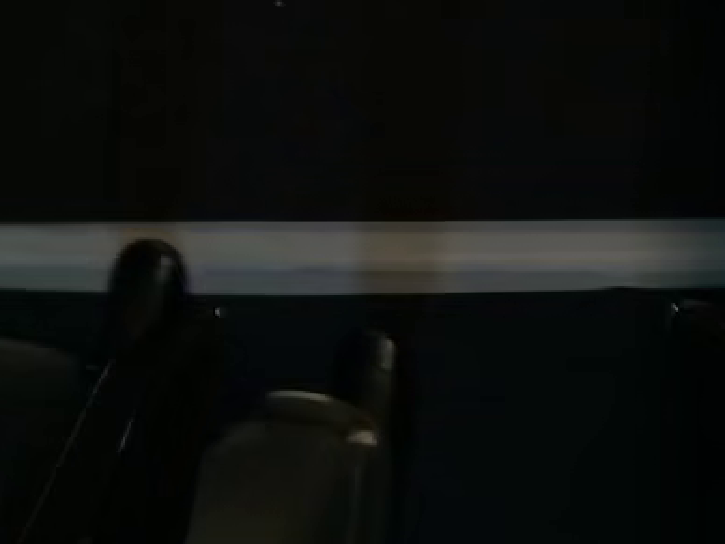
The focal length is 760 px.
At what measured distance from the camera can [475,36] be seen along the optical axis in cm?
63.7

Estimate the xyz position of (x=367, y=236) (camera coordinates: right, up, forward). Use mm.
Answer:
(4, 31, 651)

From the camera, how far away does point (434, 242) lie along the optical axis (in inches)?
25.47

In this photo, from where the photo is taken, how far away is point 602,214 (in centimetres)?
64.1

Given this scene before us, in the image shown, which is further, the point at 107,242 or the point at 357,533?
the point at 107,242

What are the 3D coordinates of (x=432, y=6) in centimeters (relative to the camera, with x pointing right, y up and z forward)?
(6.1, 22.9, 63.8)

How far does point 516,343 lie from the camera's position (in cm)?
64.5

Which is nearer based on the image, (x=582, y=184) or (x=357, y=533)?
(x=357, y=533)

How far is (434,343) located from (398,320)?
1.40 inches

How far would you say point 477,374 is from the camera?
0.646 m

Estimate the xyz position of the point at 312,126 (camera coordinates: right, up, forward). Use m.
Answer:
(-0.043, 0.127, 0.652)

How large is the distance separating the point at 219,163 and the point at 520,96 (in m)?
0.267

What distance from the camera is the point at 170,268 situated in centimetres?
66.0

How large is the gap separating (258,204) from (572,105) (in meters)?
0.284

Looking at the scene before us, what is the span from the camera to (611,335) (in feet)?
2.108

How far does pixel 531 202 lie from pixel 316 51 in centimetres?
22.7

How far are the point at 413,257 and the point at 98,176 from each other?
0.288 metres

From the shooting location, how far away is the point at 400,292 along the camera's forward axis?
649mm

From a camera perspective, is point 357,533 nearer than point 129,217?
Yes

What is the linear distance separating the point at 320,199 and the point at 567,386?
0.263 m

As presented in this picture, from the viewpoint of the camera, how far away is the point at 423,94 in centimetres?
64.2
